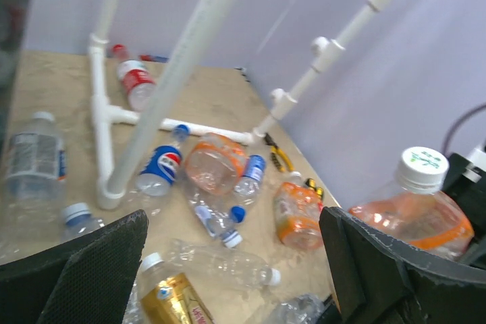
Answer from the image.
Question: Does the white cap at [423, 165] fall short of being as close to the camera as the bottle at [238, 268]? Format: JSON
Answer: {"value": "no"}

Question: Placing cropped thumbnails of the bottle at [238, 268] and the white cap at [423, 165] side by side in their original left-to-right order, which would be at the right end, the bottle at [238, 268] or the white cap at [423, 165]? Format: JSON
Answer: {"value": "the white cap"}

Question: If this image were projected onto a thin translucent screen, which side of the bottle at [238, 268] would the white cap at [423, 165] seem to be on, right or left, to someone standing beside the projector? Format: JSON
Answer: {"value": "right"}

